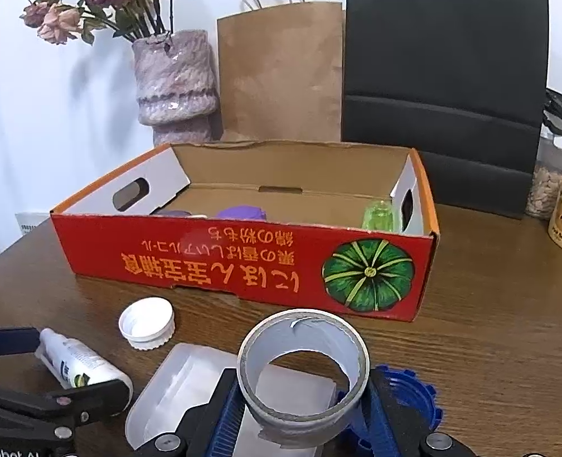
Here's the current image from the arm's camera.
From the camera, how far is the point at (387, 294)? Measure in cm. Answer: 21.3 cm.
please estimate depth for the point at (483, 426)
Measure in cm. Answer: 14.1 cm.
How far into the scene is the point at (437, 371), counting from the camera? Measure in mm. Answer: 180 mm.
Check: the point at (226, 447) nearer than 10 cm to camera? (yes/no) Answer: Yes.
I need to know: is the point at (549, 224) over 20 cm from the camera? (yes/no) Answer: Yes.
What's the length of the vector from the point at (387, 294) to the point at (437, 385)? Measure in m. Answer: 0.068 m.
